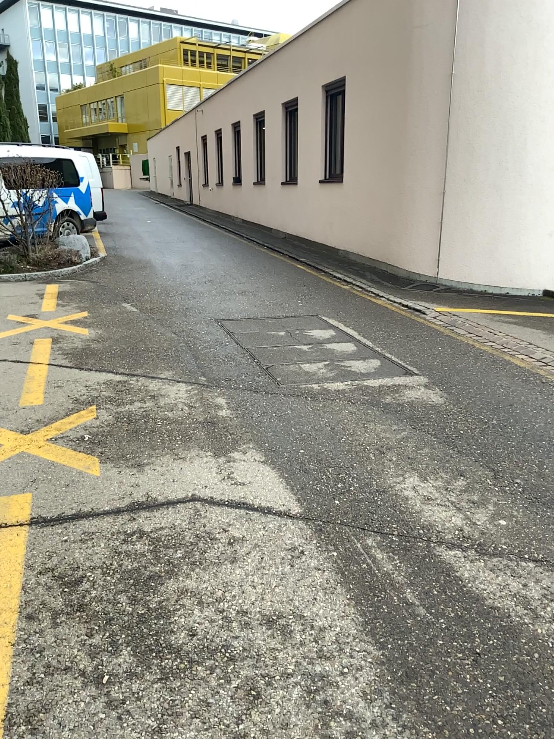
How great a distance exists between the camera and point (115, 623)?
214 centimetres

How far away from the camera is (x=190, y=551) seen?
8.40ft

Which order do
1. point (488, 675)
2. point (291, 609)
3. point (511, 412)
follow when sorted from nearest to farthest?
point (488, 675)
point (291, 609)
point (511, 412)

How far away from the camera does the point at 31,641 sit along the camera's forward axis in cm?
206

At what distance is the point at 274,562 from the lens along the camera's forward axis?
2.50 meters

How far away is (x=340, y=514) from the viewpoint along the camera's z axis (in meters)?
2.87

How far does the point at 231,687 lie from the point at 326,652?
1.12ft

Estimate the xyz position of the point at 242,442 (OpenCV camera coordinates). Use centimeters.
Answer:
(-20, 47, 359)

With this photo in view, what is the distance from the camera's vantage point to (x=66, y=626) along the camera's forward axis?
2123mm

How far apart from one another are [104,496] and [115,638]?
980 millimetres

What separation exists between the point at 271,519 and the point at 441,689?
3.56 feet

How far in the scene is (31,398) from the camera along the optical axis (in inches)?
159

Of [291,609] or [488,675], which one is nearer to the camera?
[488,675]

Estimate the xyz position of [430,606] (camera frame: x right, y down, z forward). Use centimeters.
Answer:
(57, 91, 228)

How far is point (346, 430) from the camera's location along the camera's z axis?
12.5 feet

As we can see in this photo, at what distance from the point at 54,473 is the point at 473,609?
6.87ft

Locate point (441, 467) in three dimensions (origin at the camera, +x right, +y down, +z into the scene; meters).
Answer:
(0.91, 0.58, 3.36)

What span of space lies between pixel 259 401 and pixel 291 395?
0.86 ft

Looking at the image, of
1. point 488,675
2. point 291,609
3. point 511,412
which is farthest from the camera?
point 511,412

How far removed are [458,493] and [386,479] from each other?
0.37 metres

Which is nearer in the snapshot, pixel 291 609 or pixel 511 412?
pixel 291 609

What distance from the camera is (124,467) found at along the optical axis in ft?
10.7
